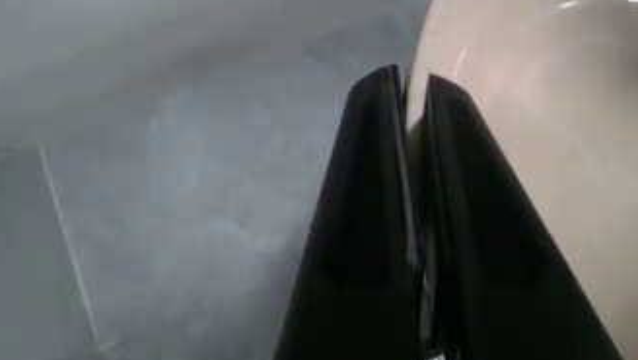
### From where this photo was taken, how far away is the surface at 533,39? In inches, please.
6.6

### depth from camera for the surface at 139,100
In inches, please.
26.3

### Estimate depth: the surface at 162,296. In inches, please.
29.0

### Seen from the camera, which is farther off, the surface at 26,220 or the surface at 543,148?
surface at 26,220

